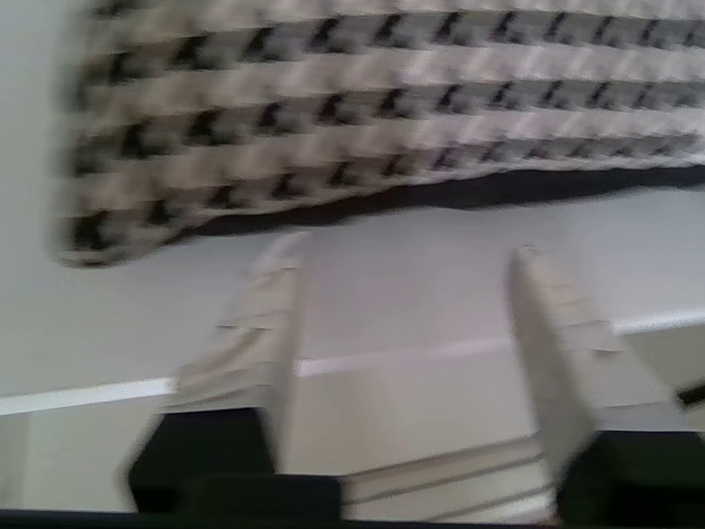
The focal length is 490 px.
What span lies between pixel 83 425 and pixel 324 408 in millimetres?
287

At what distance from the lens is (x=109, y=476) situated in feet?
1.79

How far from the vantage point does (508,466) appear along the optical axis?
684 millimetres

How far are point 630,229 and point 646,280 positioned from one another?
3.4 centimetres

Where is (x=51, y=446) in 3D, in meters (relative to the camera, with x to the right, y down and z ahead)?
(-0.331, 0.201, 0.537)

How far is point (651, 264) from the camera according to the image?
0.29m

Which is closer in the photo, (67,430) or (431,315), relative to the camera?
(431,315)

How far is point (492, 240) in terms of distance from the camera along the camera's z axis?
0.27 meters

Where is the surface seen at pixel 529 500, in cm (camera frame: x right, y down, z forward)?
(25.0, 33.3, 67.0)

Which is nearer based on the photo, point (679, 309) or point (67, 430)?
point (679, 309)

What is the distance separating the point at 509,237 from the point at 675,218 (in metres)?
0.13

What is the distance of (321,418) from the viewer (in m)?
0.65

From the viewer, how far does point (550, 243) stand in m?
0.28

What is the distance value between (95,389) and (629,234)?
11.97 inches

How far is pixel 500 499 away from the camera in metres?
0.66

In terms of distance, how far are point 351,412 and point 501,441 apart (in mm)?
229

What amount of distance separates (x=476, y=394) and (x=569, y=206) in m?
0.49

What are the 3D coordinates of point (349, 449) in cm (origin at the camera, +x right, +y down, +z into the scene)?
(-0.3, 24.4, 63.7)

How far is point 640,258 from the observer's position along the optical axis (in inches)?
11.41

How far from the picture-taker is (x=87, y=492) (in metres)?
0.54
